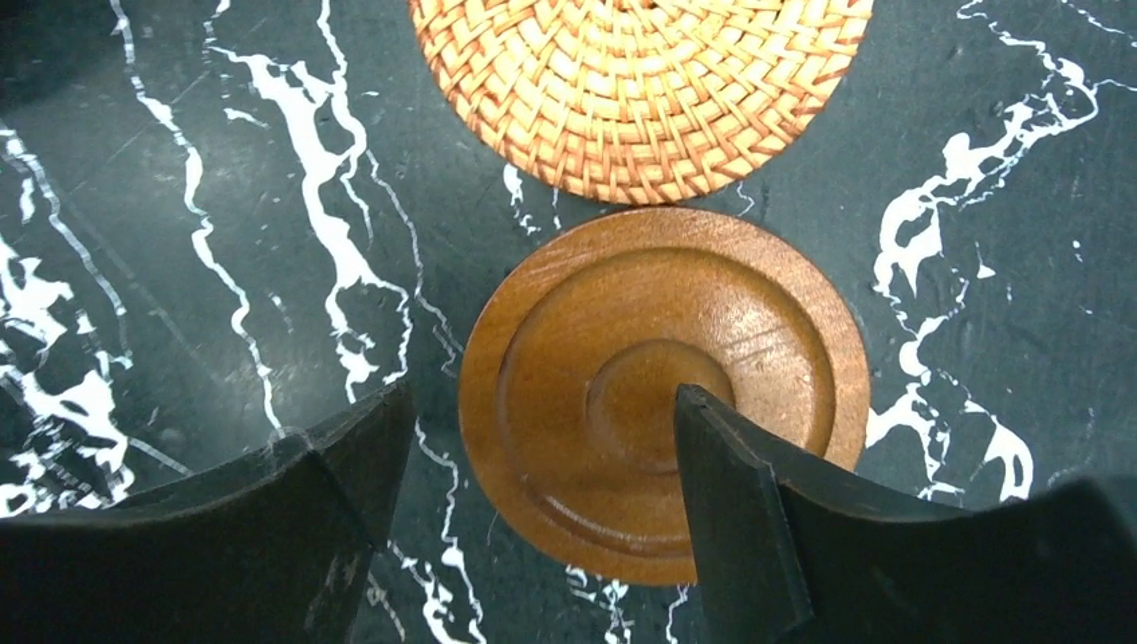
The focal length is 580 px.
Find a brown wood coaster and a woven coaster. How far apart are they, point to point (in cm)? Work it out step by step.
Brown wood coaster: pixel (665, 298), depth ≈ 15.0 cm
Woven coaster: pixel (637, 99), depth ≈ 13.9 cm
Offset across the image ≈ 4.8 cm
Depth offset = 15.0 - 13.9 = 1.1 cm
Straight-line distance = √(offset across the image² + depth offset²) = √(4.8² + 1.1²) = 4.9 cm
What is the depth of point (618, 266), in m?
0.148
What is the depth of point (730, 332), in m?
0.151
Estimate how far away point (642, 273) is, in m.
0.149
